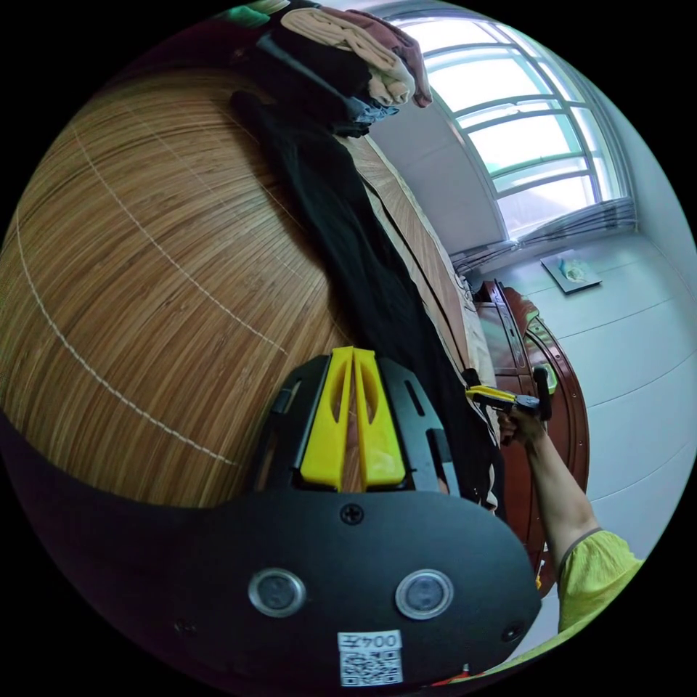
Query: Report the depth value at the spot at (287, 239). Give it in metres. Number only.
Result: 0.147
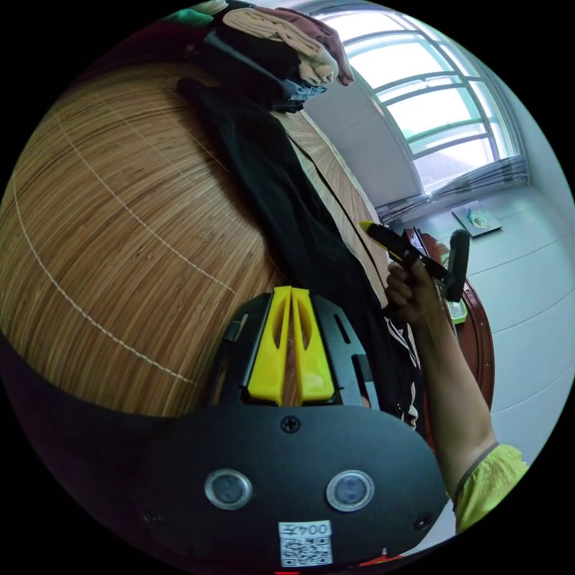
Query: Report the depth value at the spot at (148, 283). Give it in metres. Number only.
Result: 0.083
